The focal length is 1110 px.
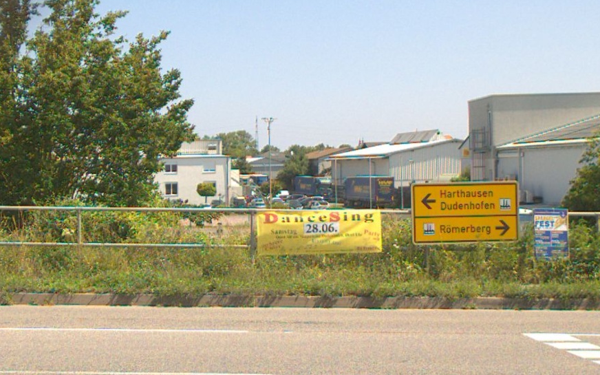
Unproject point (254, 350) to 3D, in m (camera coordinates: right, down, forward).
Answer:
(-0.44, 1.50, 10.72)

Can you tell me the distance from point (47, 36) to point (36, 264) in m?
5.09

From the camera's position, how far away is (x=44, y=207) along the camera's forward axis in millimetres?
18815

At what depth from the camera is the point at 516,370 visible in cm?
975

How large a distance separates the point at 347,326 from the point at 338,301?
307cm

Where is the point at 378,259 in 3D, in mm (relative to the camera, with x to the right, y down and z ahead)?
(1154, 1020, 16625)

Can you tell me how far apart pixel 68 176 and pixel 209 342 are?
12070 mm

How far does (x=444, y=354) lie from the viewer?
35.5 ft

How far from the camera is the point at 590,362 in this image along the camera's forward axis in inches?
410

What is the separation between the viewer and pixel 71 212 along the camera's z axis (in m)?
20.1

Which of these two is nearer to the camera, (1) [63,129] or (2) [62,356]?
(2) [62,356]

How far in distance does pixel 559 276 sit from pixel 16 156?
10740 millimetres

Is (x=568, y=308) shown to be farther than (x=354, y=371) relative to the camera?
Yes

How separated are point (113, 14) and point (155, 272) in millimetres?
7621

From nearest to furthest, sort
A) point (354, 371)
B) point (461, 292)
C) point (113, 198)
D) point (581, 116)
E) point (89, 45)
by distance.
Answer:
point (354, 371)
point (461, 292)
point (113, 198)
point (89, 45)
point (581, 116)

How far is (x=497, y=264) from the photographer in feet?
55.3

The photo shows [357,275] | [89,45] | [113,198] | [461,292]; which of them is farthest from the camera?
[89,45]

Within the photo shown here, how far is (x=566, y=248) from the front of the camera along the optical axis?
64.1ft

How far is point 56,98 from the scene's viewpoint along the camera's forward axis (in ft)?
66.0

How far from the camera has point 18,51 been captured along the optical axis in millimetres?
22295

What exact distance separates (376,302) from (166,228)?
4.91 m

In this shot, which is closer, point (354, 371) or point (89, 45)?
point (354, 371)

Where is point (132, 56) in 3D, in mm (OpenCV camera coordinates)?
(-3660, -2724, 24077)
